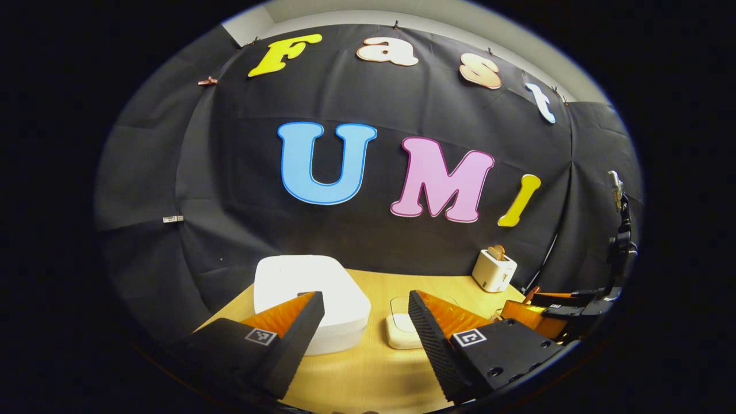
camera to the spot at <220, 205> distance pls 0.608 m.
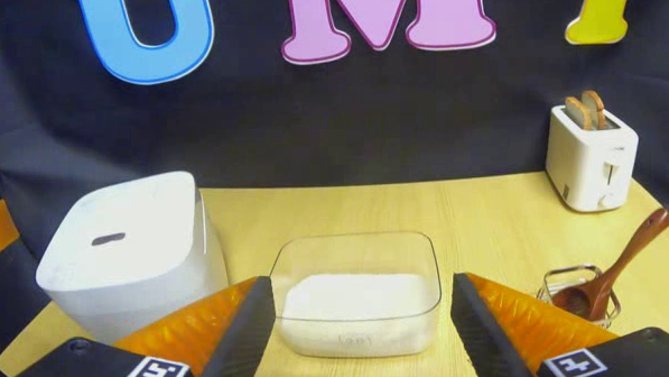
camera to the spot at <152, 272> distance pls 0.327 m.
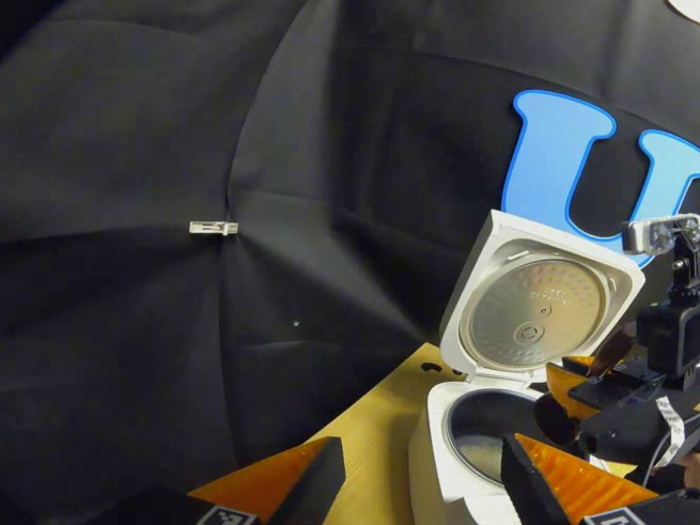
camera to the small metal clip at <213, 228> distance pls 0.577 m.
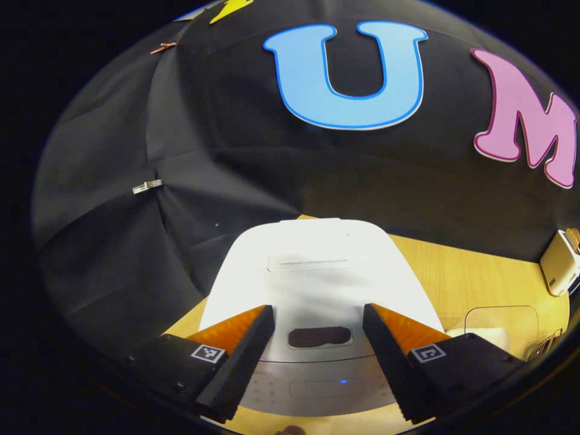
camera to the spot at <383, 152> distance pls 0.339 m.
